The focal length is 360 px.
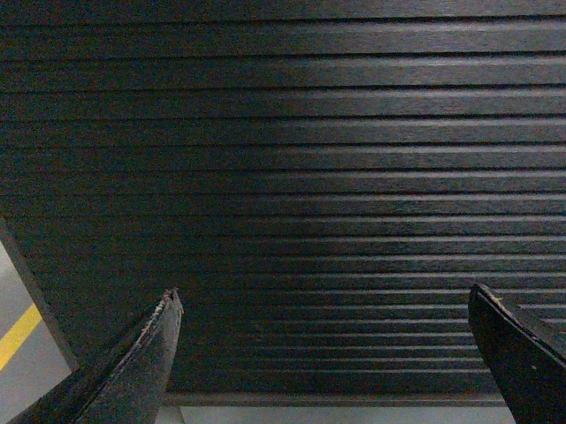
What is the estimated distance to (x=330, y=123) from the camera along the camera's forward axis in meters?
0.281

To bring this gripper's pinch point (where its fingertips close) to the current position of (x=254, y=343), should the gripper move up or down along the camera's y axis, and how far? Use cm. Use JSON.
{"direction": "down", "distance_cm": 11.9}

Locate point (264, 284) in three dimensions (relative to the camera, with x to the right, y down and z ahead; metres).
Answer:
(-0.027, 0.067, 0.358)

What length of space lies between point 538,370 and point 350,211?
0.813 ft

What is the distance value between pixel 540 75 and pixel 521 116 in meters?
0.031

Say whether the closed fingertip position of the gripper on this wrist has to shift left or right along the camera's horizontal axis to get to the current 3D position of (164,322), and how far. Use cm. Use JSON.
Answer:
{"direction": "left", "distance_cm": 3.9}

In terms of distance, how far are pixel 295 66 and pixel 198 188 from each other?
13.0cm

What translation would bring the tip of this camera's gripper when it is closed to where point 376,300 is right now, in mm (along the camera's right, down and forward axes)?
(79, 63, 267)

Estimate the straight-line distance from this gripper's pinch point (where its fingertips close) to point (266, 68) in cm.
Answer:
21.0

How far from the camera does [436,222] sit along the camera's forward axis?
32.3 cm

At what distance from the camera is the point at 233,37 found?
0.811ft

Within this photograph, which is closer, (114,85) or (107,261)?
(114,85)

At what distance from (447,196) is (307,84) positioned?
0.156m

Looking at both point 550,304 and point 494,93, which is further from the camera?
point 550,304

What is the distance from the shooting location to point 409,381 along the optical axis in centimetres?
42.7

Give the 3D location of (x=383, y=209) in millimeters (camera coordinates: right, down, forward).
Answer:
(81, -8, 316)

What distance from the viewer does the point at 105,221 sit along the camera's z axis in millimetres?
326

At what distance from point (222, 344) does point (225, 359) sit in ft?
0.081

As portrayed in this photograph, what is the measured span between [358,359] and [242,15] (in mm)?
365

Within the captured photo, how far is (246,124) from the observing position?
28.0cm

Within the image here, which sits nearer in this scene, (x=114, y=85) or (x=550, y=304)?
(x=114, y=85)

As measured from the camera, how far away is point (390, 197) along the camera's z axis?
12.30 inches

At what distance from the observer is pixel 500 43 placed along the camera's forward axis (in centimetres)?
25.0

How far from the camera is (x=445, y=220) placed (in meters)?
0.321

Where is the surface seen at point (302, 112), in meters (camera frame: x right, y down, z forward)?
(0.008, -0.082, 0.275)
